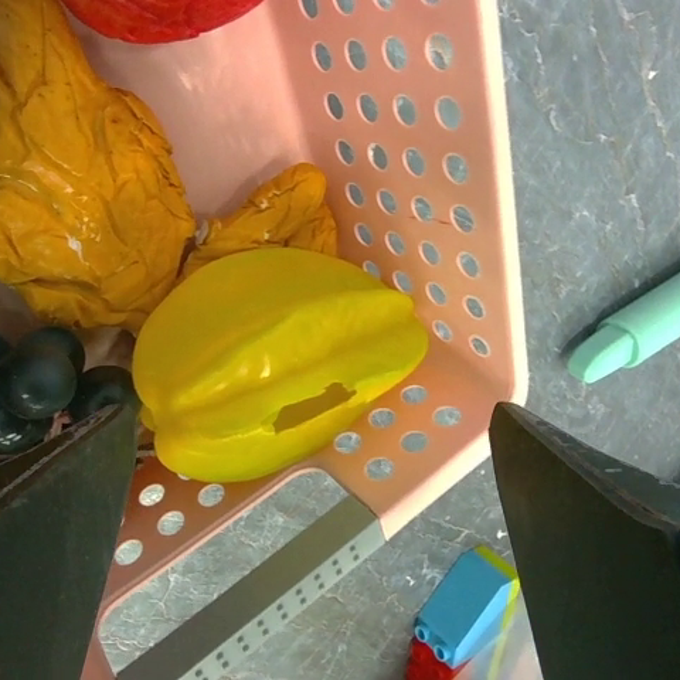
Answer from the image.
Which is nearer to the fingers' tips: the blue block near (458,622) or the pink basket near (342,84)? the pink basket
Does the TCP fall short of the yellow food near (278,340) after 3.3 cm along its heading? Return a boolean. false
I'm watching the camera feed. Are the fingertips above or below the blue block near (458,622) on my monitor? above
